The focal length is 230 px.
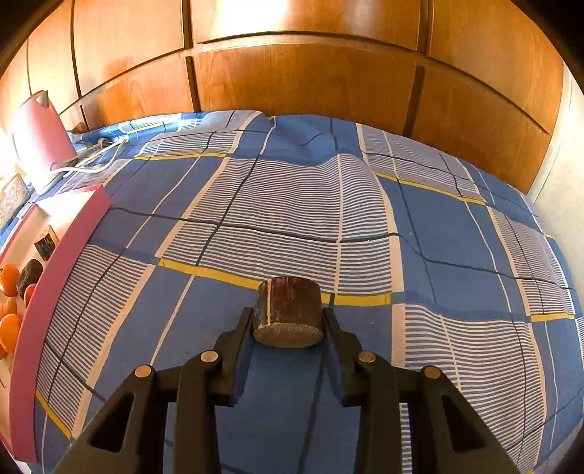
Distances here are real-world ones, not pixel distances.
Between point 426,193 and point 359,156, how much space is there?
0.090 meters

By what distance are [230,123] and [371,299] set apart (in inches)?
11.84

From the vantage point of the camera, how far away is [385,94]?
0.269 meters

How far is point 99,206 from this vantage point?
173mm

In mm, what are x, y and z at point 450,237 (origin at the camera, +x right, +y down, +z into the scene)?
(151, -16, 167)

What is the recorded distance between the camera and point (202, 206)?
7.47 inches

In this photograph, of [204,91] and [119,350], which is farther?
[204,91]

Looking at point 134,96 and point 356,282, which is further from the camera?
point 134,96

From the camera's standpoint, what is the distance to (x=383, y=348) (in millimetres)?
106

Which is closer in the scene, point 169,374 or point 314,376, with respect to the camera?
point 169,374

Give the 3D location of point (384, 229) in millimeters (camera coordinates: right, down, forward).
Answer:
(69, -17, 148)

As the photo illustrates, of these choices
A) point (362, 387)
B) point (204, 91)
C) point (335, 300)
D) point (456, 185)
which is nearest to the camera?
point (362, 387)

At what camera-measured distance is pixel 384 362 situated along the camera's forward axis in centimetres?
7.2

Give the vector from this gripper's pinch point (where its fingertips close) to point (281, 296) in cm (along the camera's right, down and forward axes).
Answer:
(-0.4, -1.7, -2.7)

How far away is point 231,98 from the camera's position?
319 mm

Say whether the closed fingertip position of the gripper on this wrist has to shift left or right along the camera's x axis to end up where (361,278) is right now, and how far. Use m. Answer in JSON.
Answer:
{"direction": "right", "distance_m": 0.046}

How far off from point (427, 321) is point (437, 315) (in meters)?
0.015

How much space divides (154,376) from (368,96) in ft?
1.348

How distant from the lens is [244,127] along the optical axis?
26.0cm

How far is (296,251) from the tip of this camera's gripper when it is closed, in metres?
0.047

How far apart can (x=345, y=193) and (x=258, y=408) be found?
17.1cm

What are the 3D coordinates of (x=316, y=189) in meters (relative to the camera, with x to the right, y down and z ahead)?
(0.027, -0.060, 0.199)

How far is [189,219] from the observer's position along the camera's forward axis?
17.9 cm

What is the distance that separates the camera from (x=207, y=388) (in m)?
0.061

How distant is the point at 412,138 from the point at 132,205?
1.427 ft

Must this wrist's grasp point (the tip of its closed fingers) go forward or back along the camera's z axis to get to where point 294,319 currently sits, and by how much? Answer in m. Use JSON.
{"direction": "back", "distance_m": 0.034}

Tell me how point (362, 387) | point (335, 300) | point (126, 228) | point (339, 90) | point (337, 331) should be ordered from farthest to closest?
point (339, 90), point (126, 228), point (335, 300), point (337, 331), point (362, 387)
